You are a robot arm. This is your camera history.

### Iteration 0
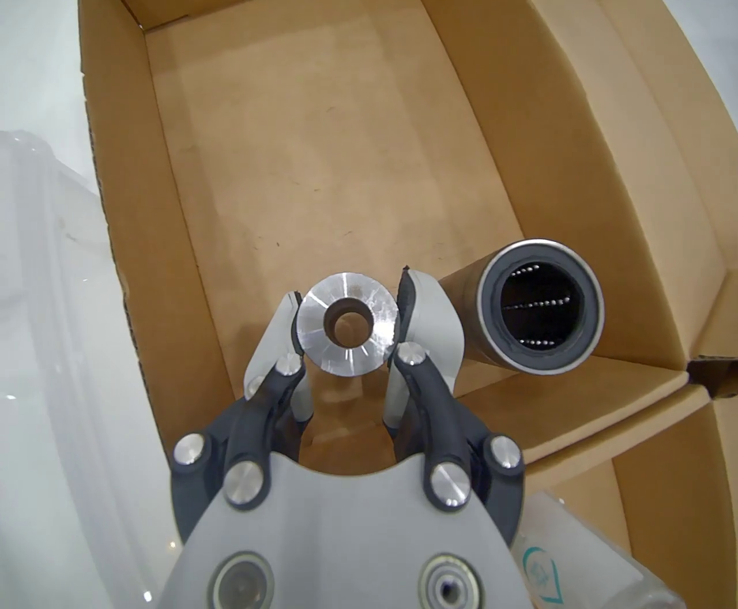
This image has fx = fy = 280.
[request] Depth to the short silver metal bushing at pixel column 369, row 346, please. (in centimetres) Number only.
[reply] 10.2
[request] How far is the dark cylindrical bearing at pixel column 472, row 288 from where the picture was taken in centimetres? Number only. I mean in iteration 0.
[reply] 10.5
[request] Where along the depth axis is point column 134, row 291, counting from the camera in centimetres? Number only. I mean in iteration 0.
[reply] 10.7

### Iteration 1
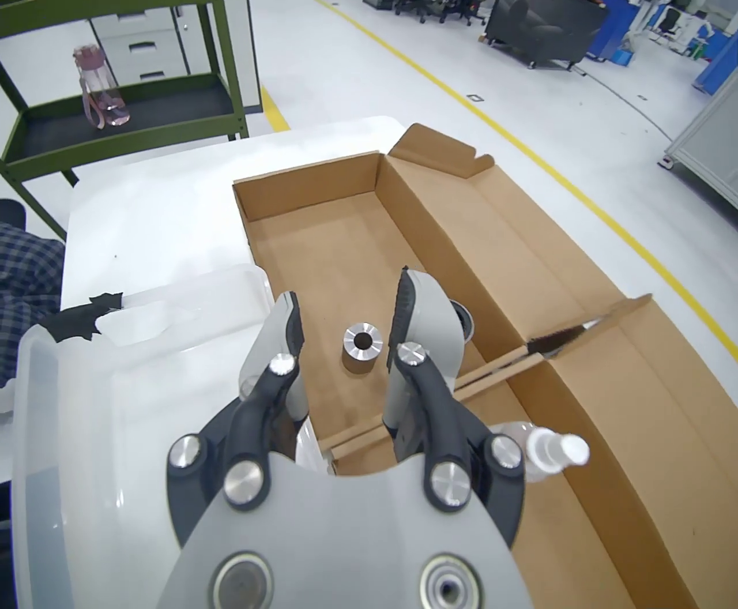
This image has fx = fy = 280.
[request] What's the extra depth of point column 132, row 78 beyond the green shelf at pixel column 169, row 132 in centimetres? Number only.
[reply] 68.7
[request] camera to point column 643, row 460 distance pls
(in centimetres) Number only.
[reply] 21.8
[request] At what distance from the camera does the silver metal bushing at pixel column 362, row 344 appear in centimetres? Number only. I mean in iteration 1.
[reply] 27.8
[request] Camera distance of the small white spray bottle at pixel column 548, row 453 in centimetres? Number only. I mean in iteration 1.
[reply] 15.8
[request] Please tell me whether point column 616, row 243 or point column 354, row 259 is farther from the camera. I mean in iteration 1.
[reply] point column 616, row 243
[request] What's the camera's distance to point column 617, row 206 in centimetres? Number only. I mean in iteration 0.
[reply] 11.7
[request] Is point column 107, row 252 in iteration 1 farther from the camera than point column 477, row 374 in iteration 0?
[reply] Yes.
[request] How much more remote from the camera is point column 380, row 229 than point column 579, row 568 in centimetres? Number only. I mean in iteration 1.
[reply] 18.6
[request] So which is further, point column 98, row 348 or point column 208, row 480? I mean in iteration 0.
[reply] point column 98, row 348
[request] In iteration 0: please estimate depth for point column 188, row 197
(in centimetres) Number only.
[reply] 17.0
